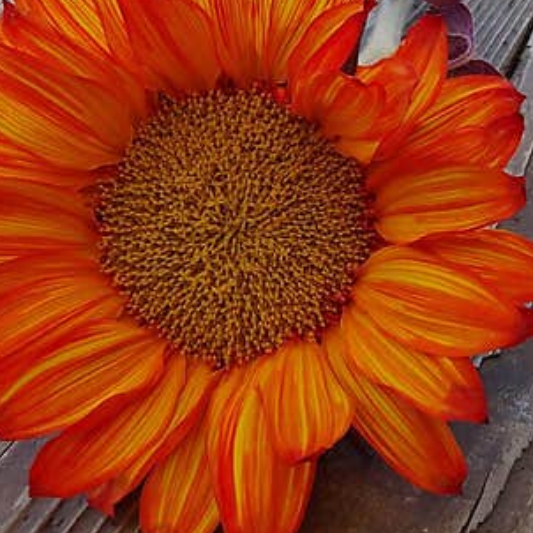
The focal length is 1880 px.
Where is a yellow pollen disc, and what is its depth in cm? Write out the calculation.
Position in the image: (233, 225)
Opposite edges: (117, 168), (350, 288)
Size in the image = sqrt((350 - 117)^2 + (288 - 168)^2) = 262 px
Real size: about 7.2 cm
Distance from the camera = focal length * real size / size in the image = 1880 * 7.2 / 262 = 51.7 cm
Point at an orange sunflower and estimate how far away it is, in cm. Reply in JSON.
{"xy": [205, 225], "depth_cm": 51.5}
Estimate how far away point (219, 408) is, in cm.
50.7
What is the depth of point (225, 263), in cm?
51.5
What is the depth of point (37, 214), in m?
0.518
